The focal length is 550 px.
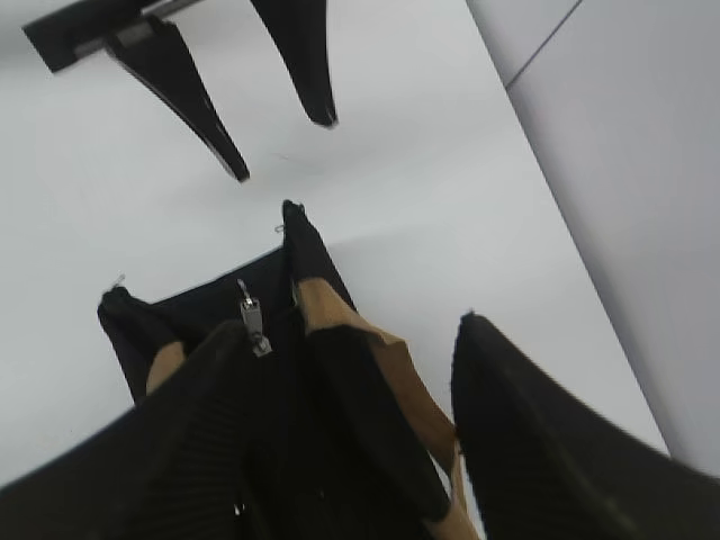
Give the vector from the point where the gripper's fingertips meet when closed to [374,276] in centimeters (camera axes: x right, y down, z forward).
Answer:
(1.1, -0.3, 34.3)

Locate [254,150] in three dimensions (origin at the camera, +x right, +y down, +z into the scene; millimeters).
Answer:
(-92, -85, 473)

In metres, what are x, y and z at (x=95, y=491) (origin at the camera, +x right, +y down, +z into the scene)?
(-0.030, 0.027, 0.063)

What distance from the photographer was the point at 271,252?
0.447m

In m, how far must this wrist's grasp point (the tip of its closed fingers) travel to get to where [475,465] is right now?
0.031

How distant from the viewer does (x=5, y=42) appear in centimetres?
45.9

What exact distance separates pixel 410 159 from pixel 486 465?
0.415 metres

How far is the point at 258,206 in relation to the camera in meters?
0.462

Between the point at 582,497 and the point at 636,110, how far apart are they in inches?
16.09

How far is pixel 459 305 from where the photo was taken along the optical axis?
18.52 inches

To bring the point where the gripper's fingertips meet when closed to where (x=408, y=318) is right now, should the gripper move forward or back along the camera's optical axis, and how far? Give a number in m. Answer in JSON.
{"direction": "forward", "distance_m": 0.339}

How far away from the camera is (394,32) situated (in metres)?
0.524

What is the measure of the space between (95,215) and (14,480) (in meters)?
0.198

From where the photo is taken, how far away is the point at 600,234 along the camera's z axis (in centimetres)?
48.7

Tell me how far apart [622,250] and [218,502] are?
448 mm

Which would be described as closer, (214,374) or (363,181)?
(214,374)

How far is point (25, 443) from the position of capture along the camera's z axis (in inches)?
15.51

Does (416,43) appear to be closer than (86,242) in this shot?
No

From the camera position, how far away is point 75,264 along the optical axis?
428 millimetres

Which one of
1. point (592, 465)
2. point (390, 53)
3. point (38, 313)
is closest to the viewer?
point (592, 465)

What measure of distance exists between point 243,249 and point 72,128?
16.9 centimetres

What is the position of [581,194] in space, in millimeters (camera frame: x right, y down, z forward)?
(195, -49, 494)

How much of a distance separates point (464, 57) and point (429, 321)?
0.256 metres

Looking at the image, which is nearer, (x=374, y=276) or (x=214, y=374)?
(x=214, y=374)

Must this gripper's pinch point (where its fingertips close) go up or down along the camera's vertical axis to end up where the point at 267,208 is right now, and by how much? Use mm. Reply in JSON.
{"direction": "up", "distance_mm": 60}

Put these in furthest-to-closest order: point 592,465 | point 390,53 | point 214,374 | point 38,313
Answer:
point 390,53
point 38,313
point 214,374
point 592,465

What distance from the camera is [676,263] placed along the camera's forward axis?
1.371 feet
